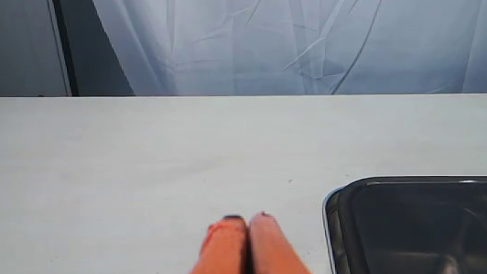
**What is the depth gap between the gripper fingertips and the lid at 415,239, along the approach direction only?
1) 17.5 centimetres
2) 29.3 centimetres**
1

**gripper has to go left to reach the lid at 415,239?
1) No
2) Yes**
1

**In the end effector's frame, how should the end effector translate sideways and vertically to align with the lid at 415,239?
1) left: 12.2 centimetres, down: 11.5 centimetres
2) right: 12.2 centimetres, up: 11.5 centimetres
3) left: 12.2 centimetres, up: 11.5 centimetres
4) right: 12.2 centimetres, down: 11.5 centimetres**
4

